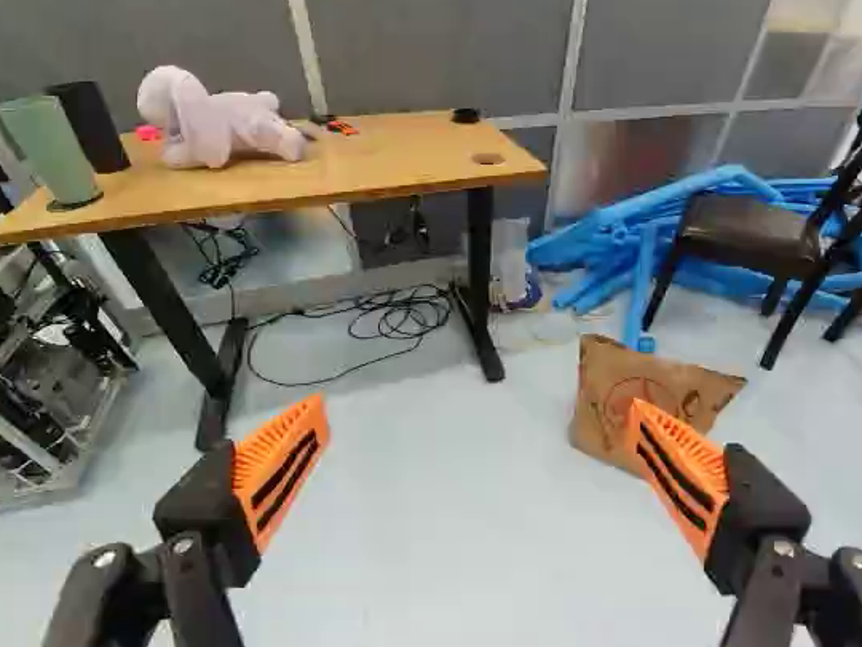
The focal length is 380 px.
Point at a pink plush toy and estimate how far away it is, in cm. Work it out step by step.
Pixel: (214, 127)
Endpoints: (210, 166), (231, 91)
Apparent size = sqrt((231 - 210)^2 + (166 - 91)^2) = 78 px
Physical size ≈ 16.8 cm
Depth = focal length * physical size / apparent size = 380 * 16.8 / 78 = 81.8 cm
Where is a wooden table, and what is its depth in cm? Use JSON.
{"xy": [382, 170], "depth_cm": 83.1}
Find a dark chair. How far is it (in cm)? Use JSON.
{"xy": [749, 234], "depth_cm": 121.9}
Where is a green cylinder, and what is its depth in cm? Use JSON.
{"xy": [50, 149], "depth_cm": 65.8}
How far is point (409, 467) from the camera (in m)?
1.072
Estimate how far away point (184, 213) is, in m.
0.725
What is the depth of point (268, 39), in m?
1.037
